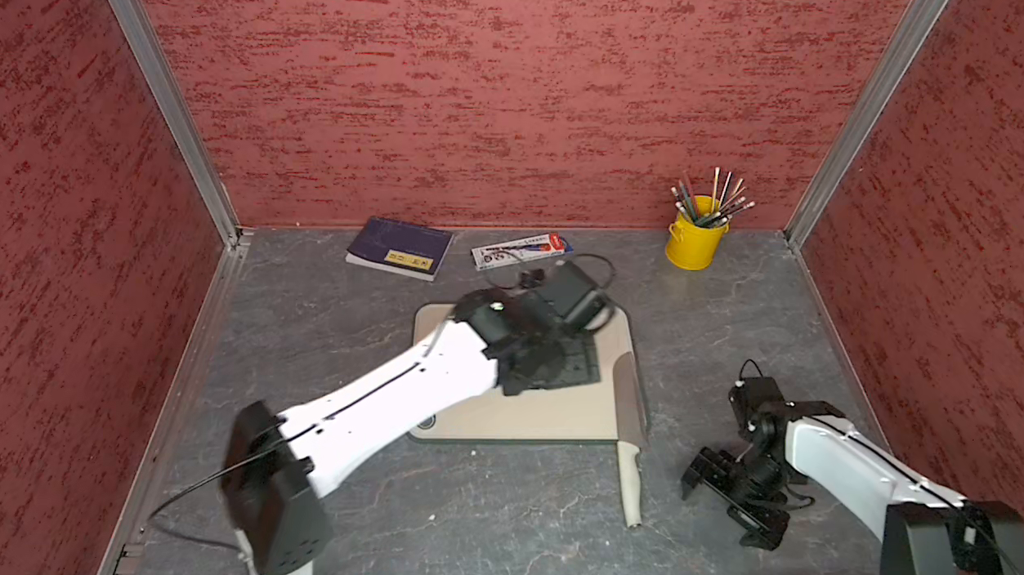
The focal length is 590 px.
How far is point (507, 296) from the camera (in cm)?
56.2
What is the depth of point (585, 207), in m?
1.234
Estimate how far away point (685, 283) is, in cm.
116.2
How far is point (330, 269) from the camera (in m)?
1.170
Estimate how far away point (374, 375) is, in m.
0.501
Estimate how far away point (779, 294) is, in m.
1.151
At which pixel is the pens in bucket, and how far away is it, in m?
(728, 197), 1.106 m
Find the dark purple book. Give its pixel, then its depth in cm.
(404, 249), 118.4 cm
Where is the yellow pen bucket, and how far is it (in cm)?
(693, 247), 112.9 cm
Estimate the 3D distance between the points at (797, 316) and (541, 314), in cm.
72.6
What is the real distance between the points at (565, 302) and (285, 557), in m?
0.332
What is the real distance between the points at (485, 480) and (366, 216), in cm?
61.7
